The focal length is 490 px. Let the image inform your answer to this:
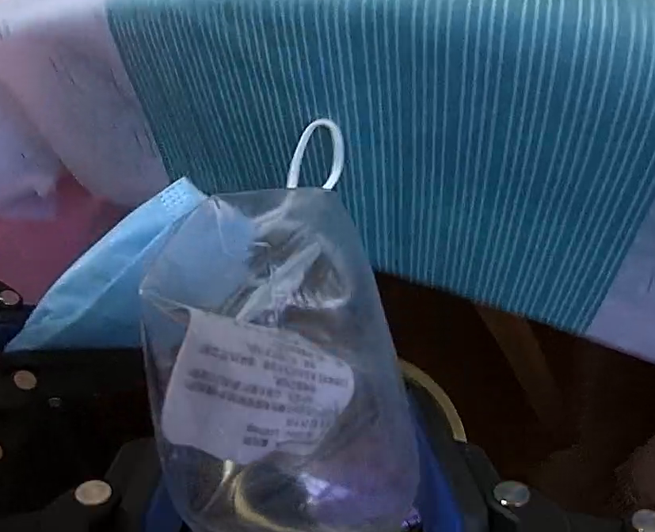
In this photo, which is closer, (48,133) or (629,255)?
(629,255)

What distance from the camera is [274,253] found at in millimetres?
93

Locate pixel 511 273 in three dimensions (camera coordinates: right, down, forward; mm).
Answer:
(78, 3, 194)

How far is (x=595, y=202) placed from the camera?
0.149m

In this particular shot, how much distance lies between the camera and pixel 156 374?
3.36 inches

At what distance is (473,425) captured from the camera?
66.6 centimetres

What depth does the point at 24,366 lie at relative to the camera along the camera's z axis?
0.393ft

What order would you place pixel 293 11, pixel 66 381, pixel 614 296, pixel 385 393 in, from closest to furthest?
1. pixel 385 393
2. pixel 66 381
3. pixel 293 11
4. pixel 614 296

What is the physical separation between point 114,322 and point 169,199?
0.043 metres

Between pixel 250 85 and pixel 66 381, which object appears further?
pixel 250 85

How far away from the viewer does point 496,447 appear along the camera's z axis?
0.639m

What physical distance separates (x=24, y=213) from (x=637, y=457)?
0.733 metres

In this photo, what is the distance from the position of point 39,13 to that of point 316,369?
24.1 cm

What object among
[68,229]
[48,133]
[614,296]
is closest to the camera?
[614,296]

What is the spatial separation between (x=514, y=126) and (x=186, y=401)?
0.126 m

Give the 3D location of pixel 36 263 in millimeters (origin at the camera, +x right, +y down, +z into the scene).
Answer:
(-294, -4, 429)

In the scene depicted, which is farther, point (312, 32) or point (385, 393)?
point (312, 32)

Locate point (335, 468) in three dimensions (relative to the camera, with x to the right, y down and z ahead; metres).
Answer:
(0.002, 0.034, 0.076)

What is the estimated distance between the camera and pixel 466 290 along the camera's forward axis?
218 mm

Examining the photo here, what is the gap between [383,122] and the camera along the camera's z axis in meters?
0.166

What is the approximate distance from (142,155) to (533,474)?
0.642 m

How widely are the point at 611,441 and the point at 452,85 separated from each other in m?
0.679

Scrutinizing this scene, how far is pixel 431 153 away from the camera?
0.551 ft
